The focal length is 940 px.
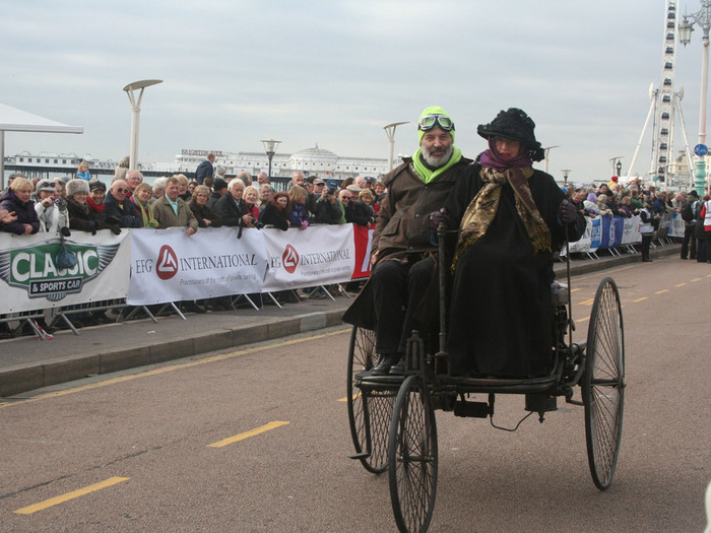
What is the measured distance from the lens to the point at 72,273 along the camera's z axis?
1098cm

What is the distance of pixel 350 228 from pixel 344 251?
1.44ft

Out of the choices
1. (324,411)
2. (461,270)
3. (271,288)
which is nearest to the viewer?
(461,270)

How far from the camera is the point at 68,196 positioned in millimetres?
11464

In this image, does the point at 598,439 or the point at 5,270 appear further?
the point at 5,270

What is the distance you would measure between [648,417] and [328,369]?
3.50m

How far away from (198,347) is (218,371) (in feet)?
4.10

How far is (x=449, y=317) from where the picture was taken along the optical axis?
491 cm

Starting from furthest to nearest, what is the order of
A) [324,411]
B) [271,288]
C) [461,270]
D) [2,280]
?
[271,288] → [2,280] → [324,411] → [461,270]

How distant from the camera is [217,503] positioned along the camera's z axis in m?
5.28

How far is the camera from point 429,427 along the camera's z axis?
4612 mm

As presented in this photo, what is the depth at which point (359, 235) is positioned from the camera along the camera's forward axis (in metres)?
16.4

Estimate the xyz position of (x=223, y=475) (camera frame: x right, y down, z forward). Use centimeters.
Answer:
(-82, 130, 583)

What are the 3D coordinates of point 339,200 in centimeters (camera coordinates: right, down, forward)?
(-28, -116, 1659)

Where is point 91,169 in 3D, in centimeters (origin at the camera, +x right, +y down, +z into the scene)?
(-945, -350, 3359)

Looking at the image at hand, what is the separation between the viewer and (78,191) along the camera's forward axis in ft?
37.6

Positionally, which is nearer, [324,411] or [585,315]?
[324,411]

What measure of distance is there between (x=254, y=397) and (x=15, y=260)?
365 cm

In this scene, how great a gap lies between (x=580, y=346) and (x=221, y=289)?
8.53 m

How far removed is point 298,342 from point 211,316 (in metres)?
1.62

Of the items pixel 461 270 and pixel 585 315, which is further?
pixel 585 315

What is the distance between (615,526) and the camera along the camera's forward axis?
4966 millimetres

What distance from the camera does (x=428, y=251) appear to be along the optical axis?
5.20 meters
